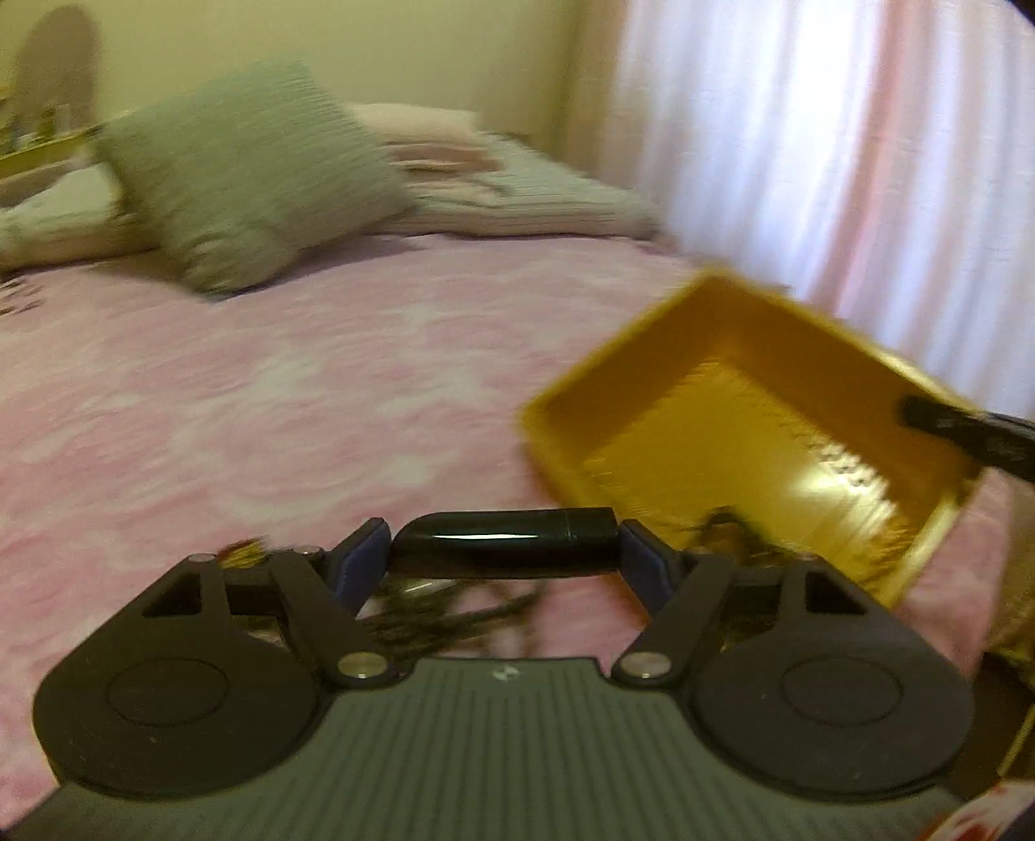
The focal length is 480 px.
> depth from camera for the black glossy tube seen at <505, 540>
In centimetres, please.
That's 13 cm.
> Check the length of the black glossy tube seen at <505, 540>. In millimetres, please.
It measures roughly 65 mm.
